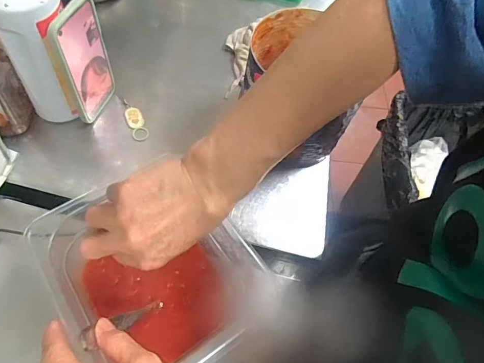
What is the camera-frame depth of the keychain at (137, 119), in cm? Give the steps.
Edges: (124, 101), (141, 141)
Physical size parallel to the image plane ≈ 6.4 cm
Size in the image = √((141 − 124)² + (141 − 101)²) = 43 px
Focal length ≈ 380 px
Distance = focal length × physical size ÷ size in the image = 380 × 6.4 ÷ 43 = 56.6 cm
